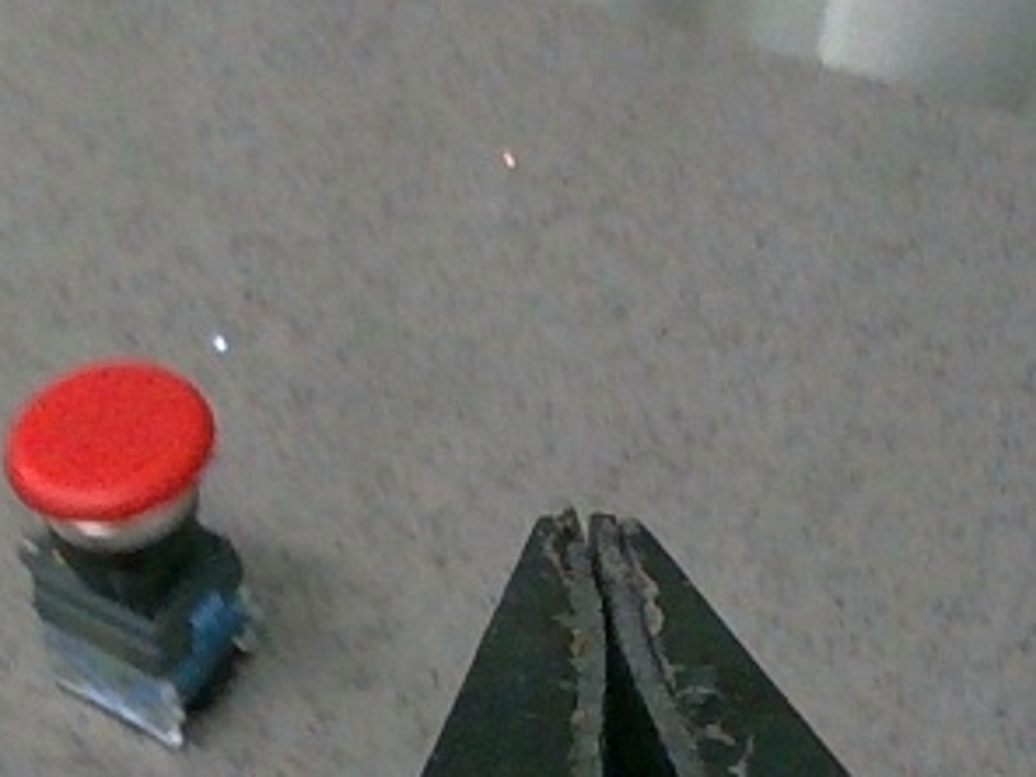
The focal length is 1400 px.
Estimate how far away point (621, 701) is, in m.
0.081
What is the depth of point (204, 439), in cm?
25.7
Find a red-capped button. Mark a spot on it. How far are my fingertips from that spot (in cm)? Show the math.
Where the fingertips would meet: pixel (534, 561), depth ≈ 10.0 cm
Red-capped button: pixel (117, 439), depth ≈ 25.4 cm
Forward = object depth − fingertip depth = 25.4 − 10.0 = 15.4 cm
Right of the fingertips ≈ -6.4 cm
Down from the fingertips ≈ 1.2 cm
Distance = √(forward² + right² + down²) = √(15.4² + (-6.4)² + 1.2²) = 16.7 cm
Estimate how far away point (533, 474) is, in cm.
35.3
